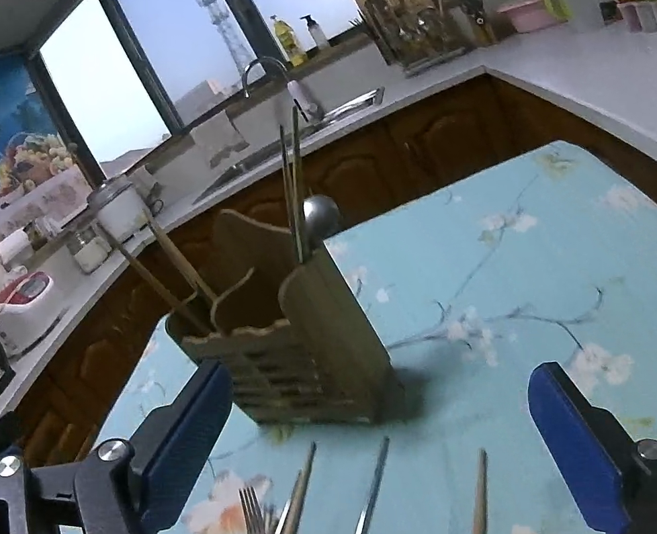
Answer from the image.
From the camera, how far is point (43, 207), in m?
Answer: Roughly 1.832 metres from the viewpoint.
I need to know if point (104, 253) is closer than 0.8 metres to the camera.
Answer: No
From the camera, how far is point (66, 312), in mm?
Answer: About 1311 millimetres.
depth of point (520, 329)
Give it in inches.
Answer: Looks like 12.0 inches.
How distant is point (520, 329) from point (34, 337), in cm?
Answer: roughly 144.9 centimetres
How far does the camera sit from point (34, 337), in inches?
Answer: Estimated at 44.9 inches.
